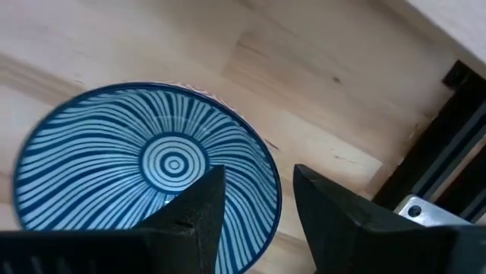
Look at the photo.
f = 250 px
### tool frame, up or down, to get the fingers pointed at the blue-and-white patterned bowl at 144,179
Down

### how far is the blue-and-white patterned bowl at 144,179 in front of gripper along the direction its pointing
4.3cm

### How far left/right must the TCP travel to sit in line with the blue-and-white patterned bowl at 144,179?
Left by 7.2cm

